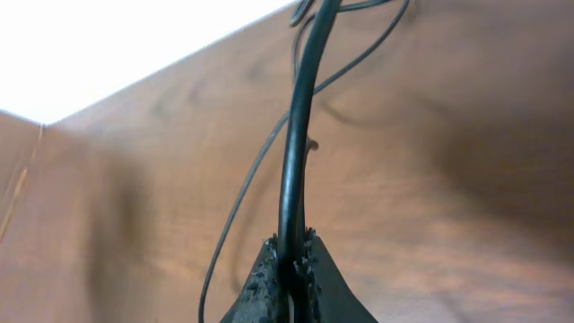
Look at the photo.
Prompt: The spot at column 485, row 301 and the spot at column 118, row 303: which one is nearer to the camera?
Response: Of the spot at column 485, row 301 and the spot at column 118, row 303, the one in front from the camera's view is the spot at column 485, row 301.

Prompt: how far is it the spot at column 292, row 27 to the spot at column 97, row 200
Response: The 3D distance between the spot at column 292, row 27 and the spot at column 97, row 200 comes to 42.0 centimetres.

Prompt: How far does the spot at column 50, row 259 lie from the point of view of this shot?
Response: The camera sees the spot at column 50, row 259 at a depth of 50.5 centimetres.

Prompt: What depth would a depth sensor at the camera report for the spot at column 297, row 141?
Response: The photo places the spot at column 297, row 141 at a depth of 8.7 centimetres.

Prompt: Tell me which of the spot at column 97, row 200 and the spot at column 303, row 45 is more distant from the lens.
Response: Comparing the spot at column 303, row 45 and the spot at column 97, row 200, the more distant object is the spot at column 97, row 200.

